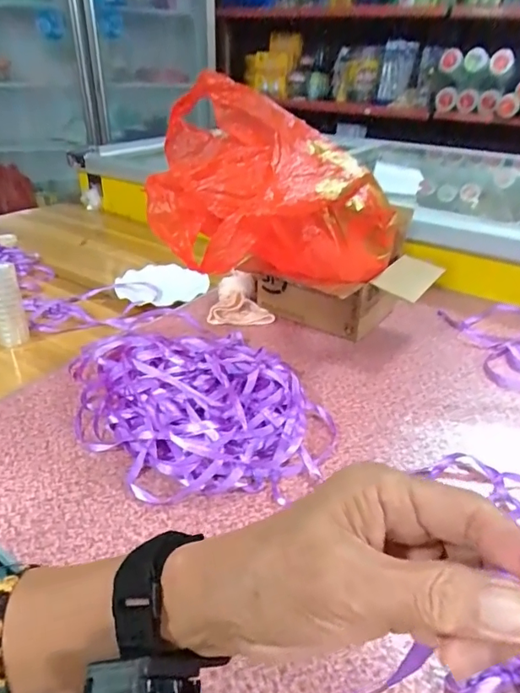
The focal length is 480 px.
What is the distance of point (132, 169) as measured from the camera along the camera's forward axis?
52.27 inches

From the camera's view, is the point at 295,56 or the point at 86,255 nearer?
the point at 86,255

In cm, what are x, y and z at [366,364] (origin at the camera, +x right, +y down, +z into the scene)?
(15.6, 2.7, 70.8)

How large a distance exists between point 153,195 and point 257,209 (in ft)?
0.597

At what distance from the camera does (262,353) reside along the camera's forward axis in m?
0.653

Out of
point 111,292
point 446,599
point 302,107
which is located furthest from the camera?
point 302,107

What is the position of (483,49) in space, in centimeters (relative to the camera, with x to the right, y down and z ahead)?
(71.4, -95.2, 154.8)

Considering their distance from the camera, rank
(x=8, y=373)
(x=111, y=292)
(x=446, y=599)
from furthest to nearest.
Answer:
1. (x=111, y=292)
2. (x=8, y=373)
3. (x=446, y=599)

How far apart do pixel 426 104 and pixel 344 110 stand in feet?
1.098

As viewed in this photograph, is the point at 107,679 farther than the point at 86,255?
No

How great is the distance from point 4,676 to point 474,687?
1.024 feet

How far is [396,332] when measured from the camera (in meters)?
0.785

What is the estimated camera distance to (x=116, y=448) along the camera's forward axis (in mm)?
553

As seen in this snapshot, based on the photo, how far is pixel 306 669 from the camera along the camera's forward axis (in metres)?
0.364

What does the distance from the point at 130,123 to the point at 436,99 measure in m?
1.225

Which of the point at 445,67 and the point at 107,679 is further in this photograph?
the point at 445,67

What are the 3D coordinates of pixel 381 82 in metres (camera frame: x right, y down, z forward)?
(0.460, -1.004, 1.837)

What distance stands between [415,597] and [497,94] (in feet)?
6.356

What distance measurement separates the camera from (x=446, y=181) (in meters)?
1.806

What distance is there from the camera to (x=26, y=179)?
2247 mm

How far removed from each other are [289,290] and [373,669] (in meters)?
0.562

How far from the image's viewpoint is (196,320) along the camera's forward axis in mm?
832

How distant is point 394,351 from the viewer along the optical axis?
0.738 metres
